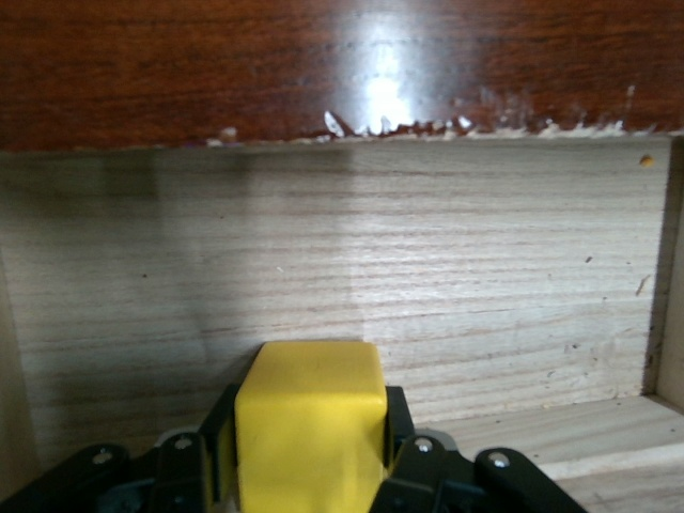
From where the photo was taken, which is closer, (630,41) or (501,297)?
(630,41)

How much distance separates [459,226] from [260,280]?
9.3 cm

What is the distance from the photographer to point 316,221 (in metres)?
0.18

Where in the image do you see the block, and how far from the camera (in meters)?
(310, 429), 0.128 meters

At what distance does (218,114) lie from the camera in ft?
0.27

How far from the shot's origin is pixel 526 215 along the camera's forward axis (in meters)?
0.20

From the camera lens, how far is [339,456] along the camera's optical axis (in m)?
0.13

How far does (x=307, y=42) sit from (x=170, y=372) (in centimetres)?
14.9

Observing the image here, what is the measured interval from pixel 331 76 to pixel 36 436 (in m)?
0.19

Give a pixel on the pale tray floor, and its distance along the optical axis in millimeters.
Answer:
(481, 268), 196 millimeters

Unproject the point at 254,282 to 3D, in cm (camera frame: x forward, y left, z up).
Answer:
(17.7, 3.8, -1.0)

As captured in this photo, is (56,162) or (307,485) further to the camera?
(56,162)

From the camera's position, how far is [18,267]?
0.16m

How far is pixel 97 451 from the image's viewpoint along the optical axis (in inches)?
4.30

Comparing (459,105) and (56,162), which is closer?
(459,105)

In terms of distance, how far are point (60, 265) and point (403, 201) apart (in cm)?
14.3

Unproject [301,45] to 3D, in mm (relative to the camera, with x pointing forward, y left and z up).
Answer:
(81, 8, 42)

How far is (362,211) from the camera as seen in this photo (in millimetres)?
181

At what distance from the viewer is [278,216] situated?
0.17 m
